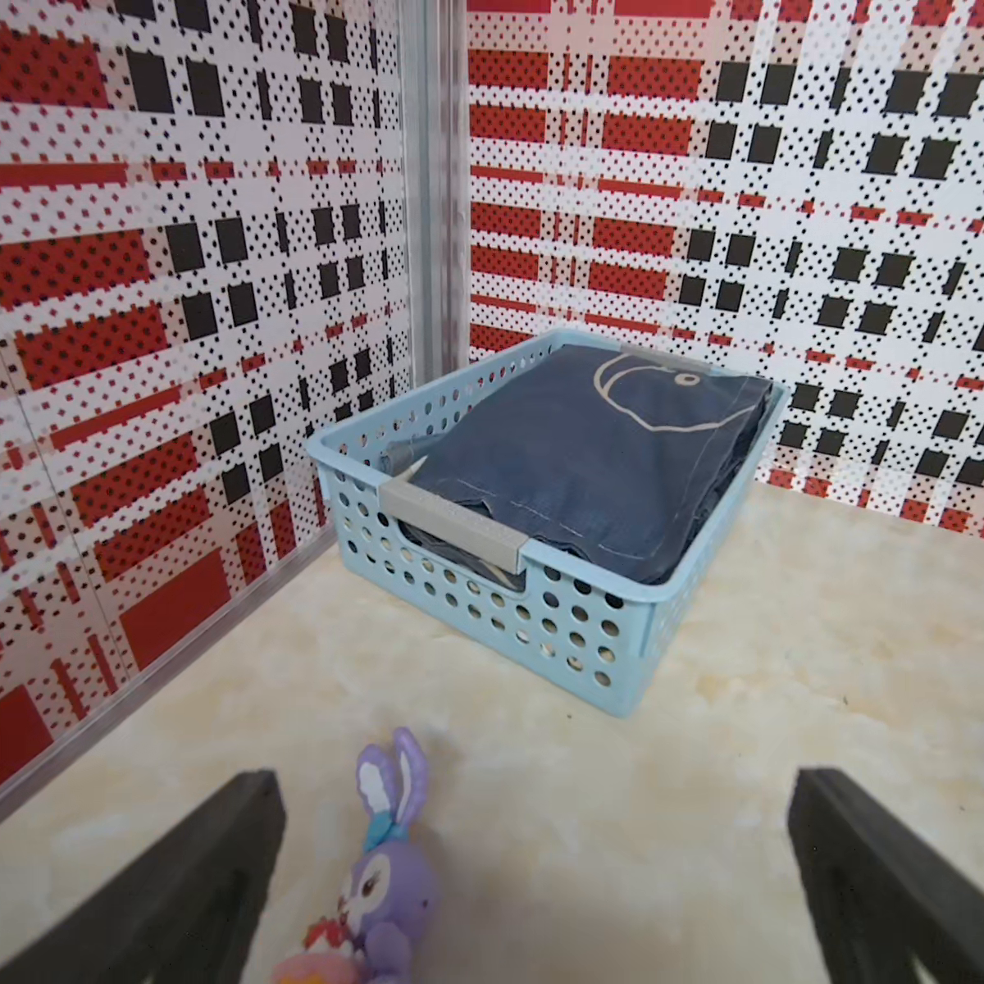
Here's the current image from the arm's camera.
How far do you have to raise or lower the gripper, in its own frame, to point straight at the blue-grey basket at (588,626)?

down 73 mm

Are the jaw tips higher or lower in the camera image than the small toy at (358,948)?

higher

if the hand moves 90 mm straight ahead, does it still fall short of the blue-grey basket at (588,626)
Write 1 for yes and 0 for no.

1

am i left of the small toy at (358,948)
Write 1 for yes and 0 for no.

0

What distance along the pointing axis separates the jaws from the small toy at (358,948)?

23 mm

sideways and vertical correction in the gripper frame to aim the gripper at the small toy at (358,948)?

left 50 mm; down 95 mm

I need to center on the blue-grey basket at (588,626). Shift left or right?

right

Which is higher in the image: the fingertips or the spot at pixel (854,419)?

the spot at pixel (854,419)

